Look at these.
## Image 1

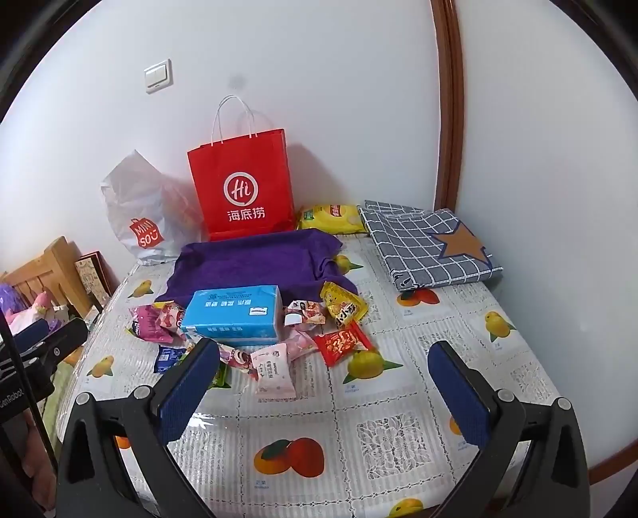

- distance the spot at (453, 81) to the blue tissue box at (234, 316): 0.77 m
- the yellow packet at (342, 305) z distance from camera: 0.38 m
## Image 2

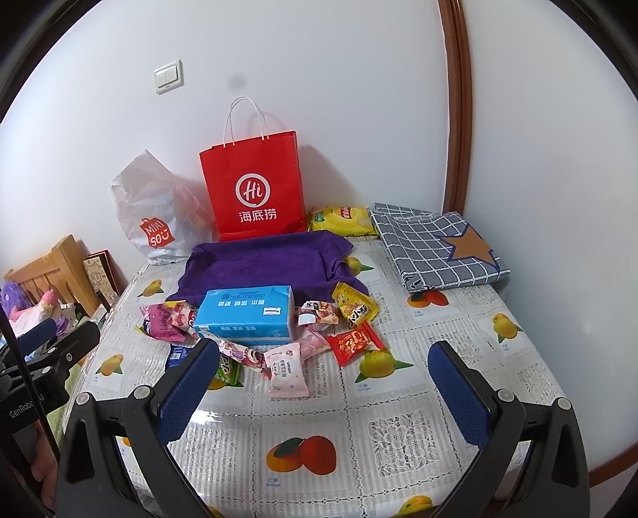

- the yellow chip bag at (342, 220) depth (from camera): 0.63 m
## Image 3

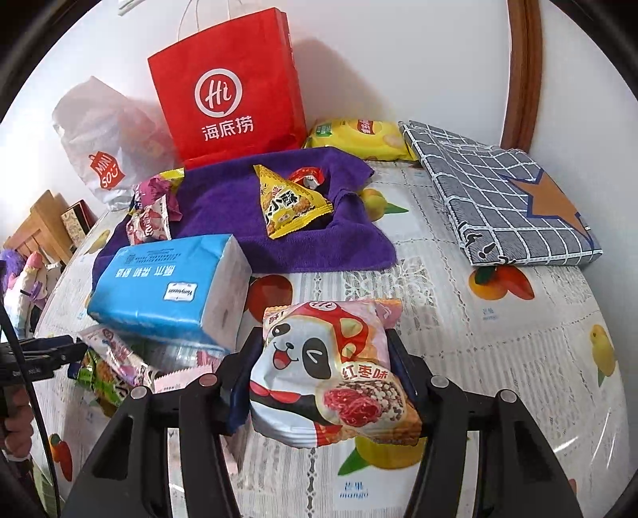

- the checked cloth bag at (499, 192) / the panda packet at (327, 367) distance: 0.34 m
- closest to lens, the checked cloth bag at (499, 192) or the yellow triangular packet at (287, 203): the yellow triangular packet
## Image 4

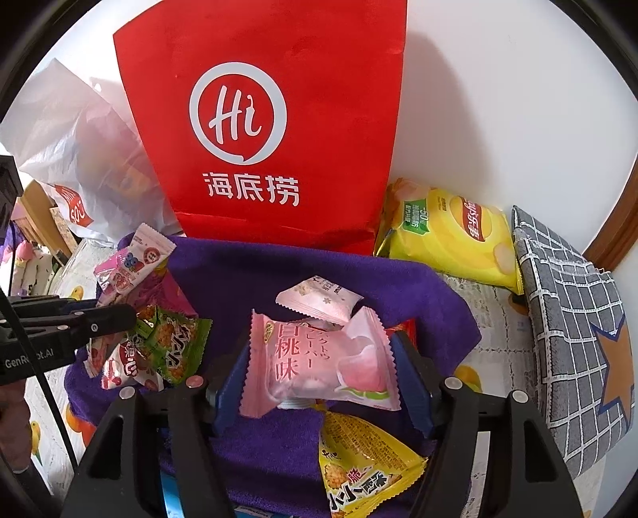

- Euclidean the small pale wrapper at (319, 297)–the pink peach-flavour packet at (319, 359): 0.08 m
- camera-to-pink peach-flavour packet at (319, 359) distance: 0.09 m
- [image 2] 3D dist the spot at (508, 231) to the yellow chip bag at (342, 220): 0.43 m
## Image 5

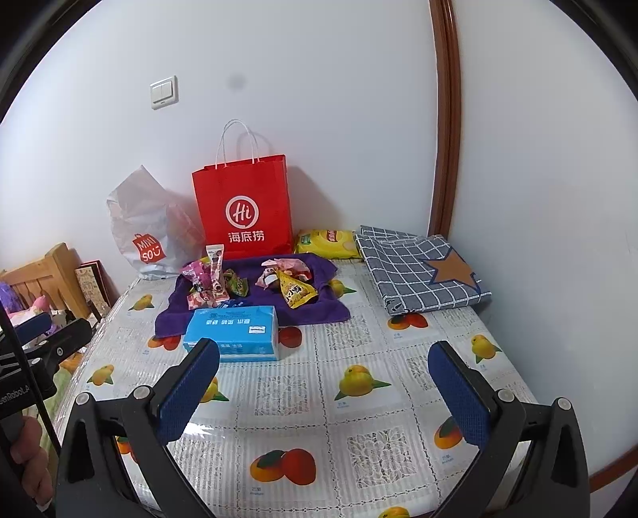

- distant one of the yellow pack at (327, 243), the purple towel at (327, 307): the yellow pack
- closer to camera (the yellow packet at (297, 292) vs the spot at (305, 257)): the yellow packet at (297, 292)
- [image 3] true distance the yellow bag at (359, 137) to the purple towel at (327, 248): 0.25 m
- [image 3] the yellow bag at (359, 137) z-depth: 0.36 m
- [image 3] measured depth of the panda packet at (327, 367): 0.08 m
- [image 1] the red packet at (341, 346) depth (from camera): 0.34 m
